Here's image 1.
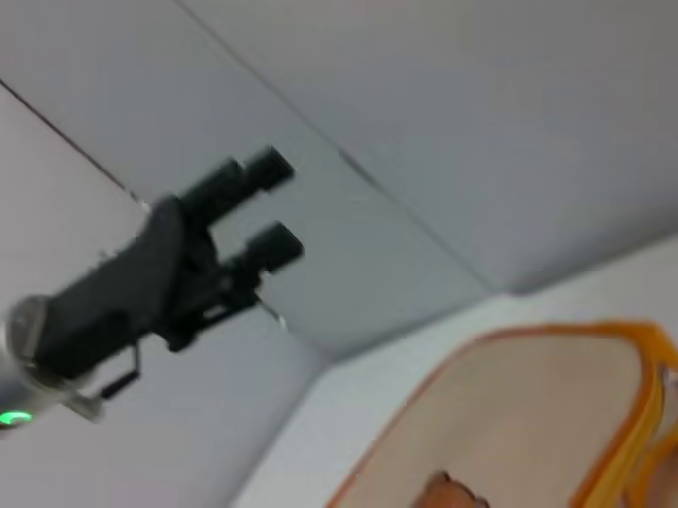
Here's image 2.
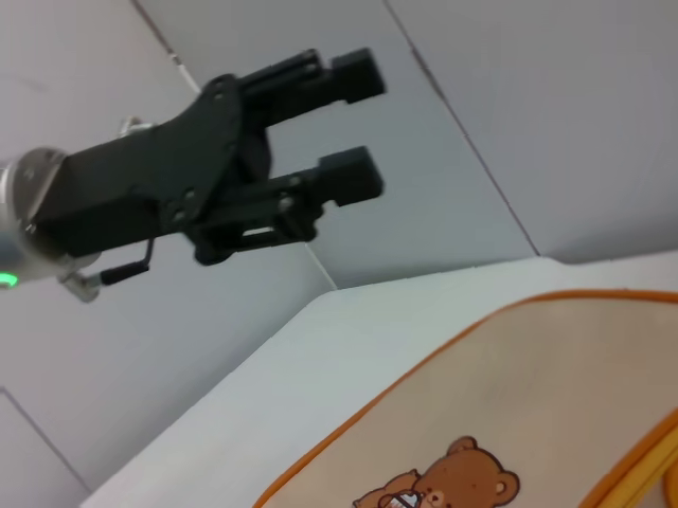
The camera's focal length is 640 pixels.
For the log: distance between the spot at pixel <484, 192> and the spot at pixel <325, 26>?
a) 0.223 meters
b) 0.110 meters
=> a)
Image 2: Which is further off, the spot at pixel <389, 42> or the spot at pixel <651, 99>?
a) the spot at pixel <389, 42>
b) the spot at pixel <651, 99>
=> a)
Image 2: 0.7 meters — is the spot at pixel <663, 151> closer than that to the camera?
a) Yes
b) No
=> a)
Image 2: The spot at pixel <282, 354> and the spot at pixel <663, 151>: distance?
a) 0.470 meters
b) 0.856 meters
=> a)
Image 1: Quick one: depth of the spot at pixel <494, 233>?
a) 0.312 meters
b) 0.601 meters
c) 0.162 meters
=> b)
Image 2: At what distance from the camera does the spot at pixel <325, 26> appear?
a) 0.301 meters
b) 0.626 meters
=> b)
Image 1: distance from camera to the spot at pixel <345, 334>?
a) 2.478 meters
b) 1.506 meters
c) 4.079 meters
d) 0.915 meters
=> d)
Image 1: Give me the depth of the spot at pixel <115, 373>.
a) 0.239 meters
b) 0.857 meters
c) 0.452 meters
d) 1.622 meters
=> b)
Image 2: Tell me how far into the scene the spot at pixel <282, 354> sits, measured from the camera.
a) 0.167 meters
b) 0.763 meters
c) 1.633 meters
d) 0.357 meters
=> b)
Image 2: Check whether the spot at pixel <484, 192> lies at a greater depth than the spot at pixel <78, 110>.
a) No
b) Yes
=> a)
